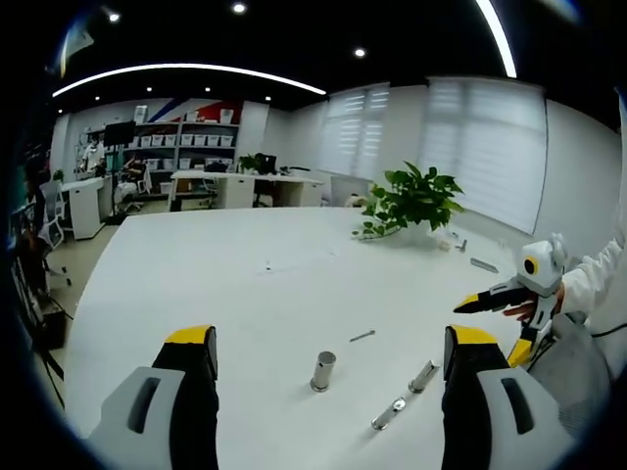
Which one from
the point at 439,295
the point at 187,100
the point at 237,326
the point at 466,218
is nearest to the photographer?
the point at 237,326

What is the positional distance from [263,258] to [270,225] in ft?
0.958

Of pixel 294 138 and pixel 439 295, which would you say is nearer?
pixel 439 295

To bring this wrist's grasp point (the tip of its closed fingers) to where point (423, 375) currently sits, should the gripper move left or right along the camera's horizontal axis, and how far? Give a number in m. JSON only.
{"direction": "right", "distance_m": 0.125}

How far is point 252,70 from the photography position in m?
2.763

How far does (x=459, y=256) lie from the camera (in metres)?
0.861

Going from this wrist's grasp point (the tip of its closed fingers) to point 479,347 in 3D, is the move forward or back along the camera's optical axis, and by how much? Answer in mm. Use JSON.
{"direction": "back", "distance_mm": 46}

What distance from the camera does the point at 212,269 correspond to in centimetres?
42.8

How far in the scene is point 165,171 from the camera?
3736 mm

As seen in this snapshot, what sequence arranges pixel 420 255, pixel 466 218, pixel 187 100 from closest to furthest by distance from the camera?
pixel 420 255, pixel 466 218, pixel 187 100

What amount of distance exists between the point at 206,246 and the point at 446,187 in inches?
37.44

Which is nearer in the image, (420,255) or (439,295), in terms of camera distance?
(439,295)

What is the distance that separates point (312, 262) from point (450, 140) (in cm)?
260.4

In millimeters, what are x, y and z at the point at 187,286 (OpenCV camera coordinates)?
(-284, 97, 348)

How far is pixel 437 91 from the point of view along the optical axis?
2.056 m

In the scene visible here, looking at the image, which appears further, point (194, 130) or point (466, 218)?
point (194, 130)

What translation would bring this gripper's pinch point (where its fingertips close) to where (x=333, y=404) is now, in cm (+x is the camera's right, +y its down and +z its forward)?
(0.6, 14.6, 7.9)

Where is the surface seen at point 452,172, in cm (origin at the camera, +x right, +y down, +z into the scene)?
(156.9, -82.7, 214.3)

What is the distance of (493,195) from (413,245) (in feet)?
5.930

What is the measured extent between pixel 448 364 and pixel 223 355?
0.905 ft

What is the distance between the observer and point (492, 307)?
0.239 meters

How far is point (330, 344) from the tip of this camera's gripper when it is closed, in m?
0.214

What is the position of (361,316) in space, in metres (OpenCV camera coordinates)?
(0.067, 0.150, 0.377)

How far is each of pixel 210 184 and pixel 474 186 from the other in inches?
189.24

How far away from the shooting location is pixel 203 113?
393.5cm

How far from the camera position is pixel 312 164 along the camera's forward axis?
14.799 ft

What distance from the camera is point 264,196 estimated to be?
13.548ft
